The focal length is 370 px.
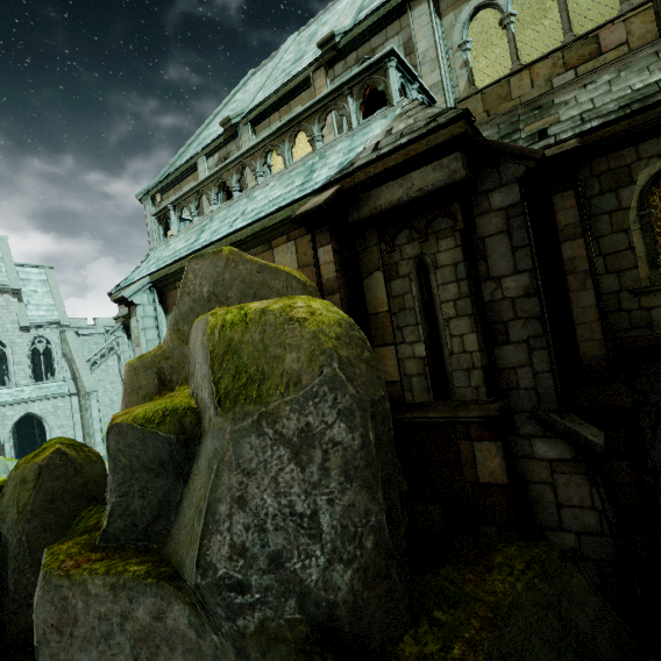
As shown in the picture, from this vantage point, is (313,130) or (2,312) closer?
(313,130)

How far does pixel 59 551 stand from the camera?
3809 millimetres

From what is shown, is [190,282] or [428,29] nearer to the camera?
[190,282]

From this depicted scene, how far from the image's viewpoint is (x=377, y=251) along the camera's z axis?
262 inches

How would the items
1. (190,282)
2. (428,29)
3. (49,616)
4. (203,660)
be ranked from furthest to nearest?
(428,29) → (190,282) → (49,616) → (203,660)

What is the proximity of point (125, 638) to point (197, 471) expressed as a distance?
4.83 feet

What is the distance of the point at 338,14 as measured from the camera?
533 inches

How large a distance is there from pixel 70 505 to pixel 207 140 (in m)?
15.0

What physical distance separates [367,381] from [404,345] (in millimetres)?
3312

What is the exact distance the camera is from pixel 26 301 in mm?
33528

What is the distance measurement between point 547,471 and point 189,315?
19.3 ft

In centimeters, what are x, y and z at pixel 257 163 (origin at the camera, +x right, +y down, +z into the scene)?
(-189, -431, 966)

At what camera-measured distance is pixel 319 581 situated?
315cm

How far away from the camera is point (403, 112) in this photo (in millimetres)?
6841

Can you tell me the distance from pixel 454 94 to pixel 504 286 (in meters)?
5.81

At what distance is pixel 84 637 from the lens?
3.28m

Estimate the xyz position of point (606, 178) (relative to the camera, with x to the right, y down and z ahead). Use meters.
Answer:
(4.69, -2.58, 6.45)

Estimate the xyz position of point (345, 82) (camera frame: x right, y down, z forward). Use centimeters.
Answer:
(30, -519, 788)

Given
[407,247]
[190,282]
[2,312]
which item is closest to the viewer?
[190,282]

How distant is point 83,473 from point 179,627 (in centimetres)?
437

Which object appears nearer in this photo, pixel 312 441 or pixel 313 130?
pixel 312 441

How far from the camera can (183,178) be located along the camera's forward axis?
15668mm

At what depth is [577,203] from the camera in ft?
21.3
